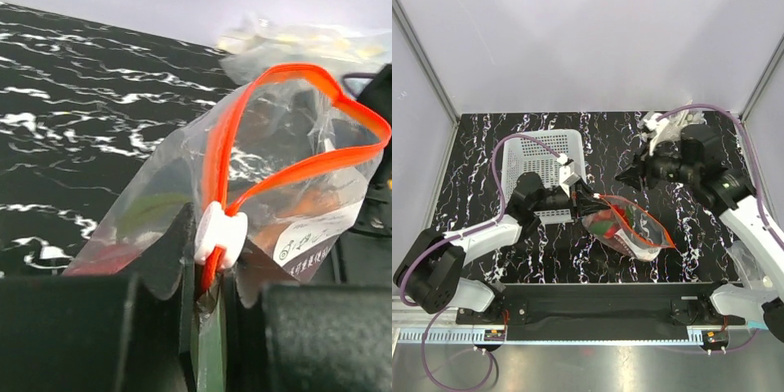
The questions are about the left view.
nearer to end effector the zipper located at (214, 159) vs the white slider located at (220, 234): zipper
